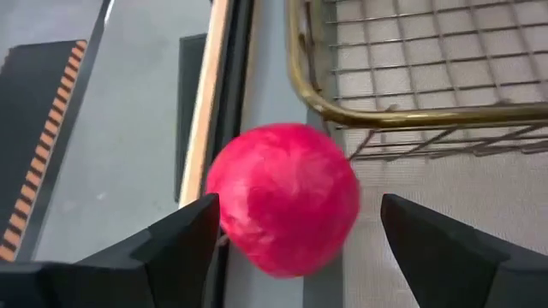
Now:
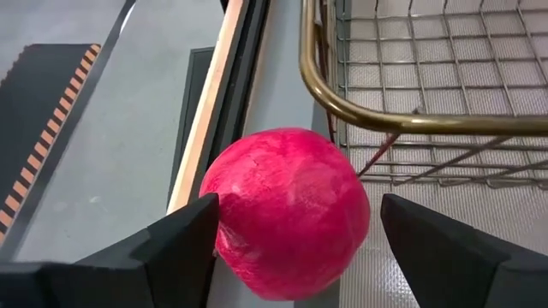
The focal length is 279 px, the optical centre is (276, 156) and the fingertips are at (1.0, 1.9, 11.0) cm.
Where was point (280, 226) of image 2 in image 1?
[286, 213]
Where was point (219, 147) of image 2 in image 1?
[221, 141]
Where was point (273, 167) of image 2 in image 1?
[274, 161]
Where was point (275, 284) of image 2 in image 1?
[285, 263]
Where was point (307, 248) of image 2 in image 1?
[312, 229]
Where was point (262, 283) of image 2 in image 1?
[274, 263]
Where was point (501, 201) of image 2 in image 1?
[487, 167]
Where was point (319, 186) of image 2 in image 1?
[318, 173]
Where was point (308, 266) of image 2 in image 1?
[314, 245]
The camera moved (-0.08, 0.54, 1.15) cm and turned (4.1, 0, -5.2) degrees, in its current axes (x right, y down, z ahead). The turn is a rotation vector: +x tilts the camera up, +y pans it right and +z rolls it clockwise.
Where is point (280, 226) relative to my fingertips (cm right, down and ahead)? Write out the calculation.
In image 1: (286, 213)
Lens distortion: small
With the camera's turn undone = (286, 213) rotated by (-4.1, 0, 5.2) degrees = (280, 235)
Parallax in y = 235 − 226 = 9 px, too small to triangulate
Depth ≈ 10.2 cm
Right of the camera = (x − centre x) × depth ÷ focal length = (280 − 276) × 10.2 ÷ 279 = 0.1 cm
Down from the camera = (y − centre y) × depth ÷ focal length = (226 − 156) × 10.2 ÷ 279 = 2.6 cm
From the fingertips = (right, down, depth) − fingertips = (0.1, 2.6, 10.2) − (1.0, 1.9, 11.0) = (-0.9, 0.7, -0.8) cm
Would closing now pinch that exact spot? yes
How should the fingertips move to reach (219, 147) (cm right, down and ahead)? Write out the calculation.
In image 1: (221, 141)
Lens distortion: small
With the camera's turn undone = (221, 141) rotated by (-4.1, 0, 5.2) degrees = (222, 156)
Parallax in y = 156 − 147 = 9 px, too small to triangulate
Depth ≈ 18.6 cm
Right of the camera = (x − centre x) × depth ÷ focal length = (219 − 276) × 18.6 ÷ 279 = -3.8 cm
Down from the camera = (y − centre y) × depth ÷ focal length = (147 − 156) × 18.6 ÷ 279 = -0.6 cm
From the fingertips = (right, down, depth) − fingertips = (-3.8, -0.6, 18.6) − (1.0, 1.9, 11.0) = (-4.8, -2.5, 7.6) cm
Would closing now pinch that exact spot? no
